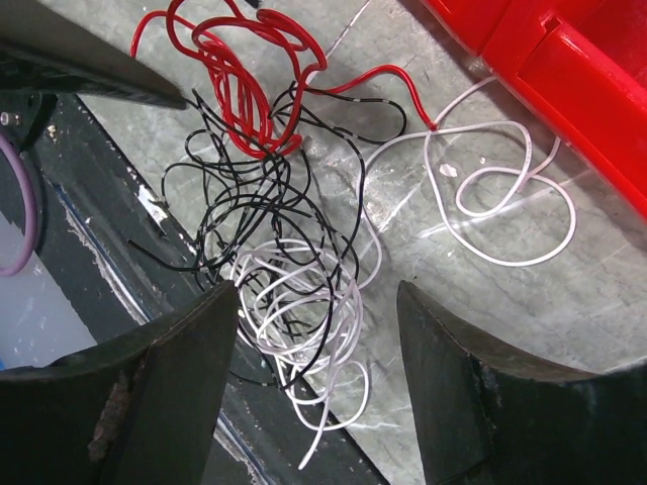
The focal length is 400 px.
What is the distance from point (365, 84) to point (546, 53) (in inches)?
3.43

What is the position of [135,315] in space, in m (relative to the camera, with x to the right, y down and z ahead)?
(-0.133, 0.051, 0.268)

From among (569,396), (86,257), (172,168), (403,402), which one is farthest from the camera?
(86,257)

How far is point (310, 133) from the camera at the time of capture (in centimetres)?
20.7

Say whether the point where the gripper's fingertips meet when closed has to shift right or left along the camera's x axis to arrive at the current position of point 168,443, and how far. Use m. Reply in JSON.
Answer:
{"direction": "left", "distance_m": 0.030}

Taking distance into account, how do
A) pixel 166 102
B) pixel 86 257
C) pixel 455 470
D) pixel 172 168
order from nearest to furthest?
pixel 455 470
pixel 166 102
pixel 172 168
pixel 86 257

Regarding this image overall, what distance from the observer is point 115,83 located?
12.0 centimetres

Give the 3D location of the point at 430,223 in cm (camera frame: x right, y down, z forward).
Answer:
(4.6, -0.8, 18.6)

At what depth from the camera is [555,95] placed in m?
0.13

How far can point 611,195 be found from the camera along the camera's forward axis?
155 millimetres

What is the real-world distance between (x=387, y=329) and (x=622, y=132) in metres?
0.13

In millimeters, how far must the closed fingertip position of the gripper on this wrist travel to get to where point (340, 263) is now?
56

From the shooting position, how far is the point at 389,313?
0.20 m

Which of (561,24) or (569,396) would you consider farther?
(561,24)

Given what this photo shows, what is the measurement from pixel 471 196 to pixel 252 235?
121 mm

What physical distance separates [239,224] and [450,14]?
15.0 cm

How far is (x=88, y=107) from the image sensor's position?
27.6 cm

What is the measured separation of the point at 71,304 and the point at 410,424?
0.854 ft

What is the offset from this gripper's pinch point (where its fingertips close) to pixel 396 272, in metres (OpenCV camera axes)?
(0.037, -0.003, 0.045)

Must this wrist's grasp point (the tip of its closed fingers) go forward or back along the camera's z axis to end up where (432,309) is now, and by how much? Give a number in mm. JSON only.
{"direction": "back", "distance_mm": 39}

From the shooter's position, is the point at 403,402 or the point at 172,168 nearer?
the point at 403,402

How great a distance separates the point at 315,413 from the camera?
0.724ft

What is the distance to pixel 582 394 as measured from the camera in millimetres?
42

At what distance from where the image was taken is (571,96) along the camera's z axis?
0.12 m

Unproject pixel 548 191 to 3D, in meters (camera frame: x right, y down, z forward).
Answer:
(0.090, -0.020, 0.164)

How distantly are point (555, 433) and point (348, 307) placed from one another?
157 millimetres

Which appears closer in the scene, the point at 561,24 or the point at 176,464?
the point at 176,464
